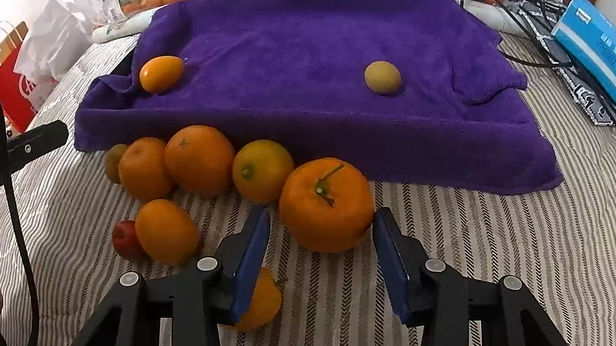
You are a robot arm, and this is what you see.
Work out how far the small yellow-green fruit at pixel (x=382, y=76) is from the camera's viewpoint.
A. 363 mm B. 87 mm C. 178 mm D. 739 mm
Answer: C
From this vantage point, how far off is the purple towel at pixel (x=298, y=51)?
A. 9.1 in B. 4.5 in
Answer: A
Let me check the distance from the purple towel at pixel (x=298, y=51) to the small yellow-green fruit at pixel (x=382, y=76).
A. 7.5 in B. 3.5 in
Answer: B
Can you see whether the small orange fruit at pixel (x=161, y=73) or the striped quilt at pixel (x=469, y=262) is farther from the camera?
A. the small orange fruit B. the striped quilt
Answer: A
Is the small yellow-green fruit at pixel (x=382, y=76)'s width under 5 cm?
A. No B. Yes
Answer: B
